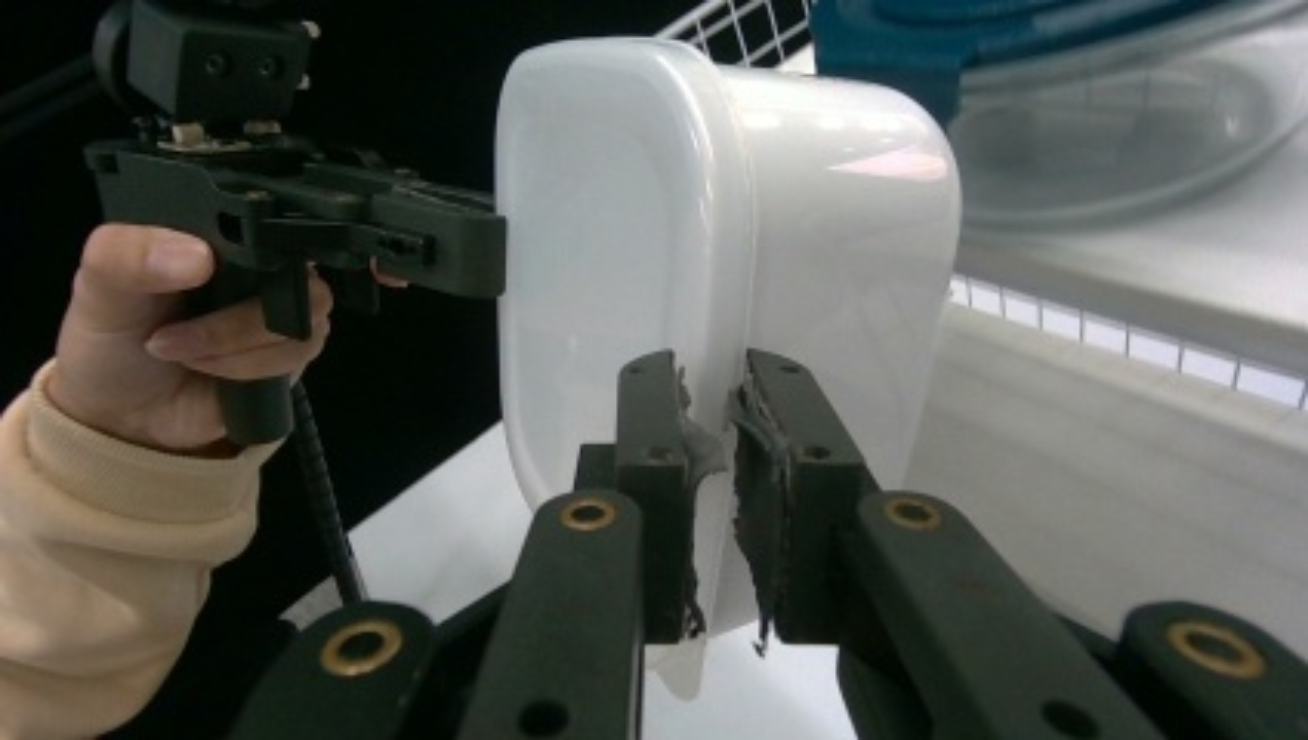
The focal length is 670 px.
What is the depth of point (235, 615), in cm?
128.1
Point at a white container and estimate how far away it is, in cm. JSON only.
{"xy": [729, 198], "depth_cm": 10.9}
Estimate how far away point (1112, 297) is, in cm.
18.2
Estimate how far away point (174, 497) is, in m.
0.283
